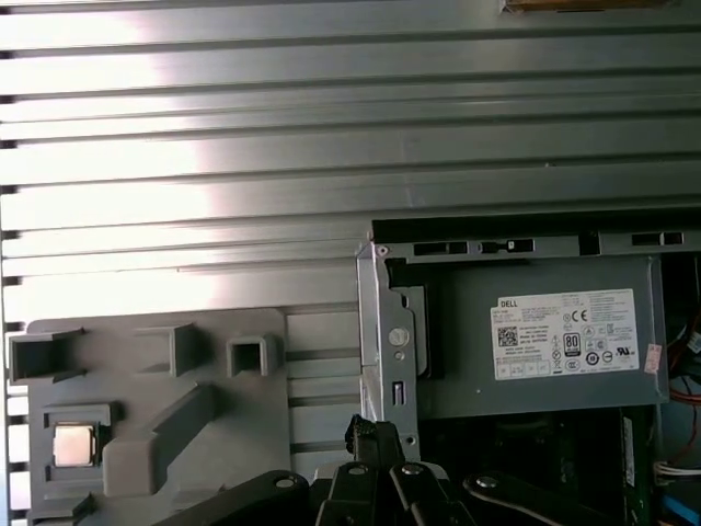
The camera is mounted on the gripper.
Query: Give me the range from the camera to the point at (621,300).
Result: 0.227 m
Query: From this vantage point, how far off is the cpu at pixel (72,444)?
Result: 0.350 m
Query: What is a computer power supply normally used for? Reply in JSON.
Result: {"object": "computer power supply", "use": "converting mains electricity into the low-voltage power a computer's parts need"}
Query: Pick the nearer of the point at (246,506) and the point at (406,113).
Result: the point at (246,506)
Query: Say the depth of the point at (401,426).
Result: 0.206 m
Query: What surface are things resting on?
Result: They are resting on a shiny, grooved metal surface.
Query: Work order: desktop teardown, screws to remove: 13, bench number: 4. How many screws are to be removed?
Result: The work order lists 13 screws to remove.
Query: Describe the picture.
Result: A black gripper is seen above a slatted metal surface holding an open computer case with a labelled power supply and a grey fixture with a small square chip in it.
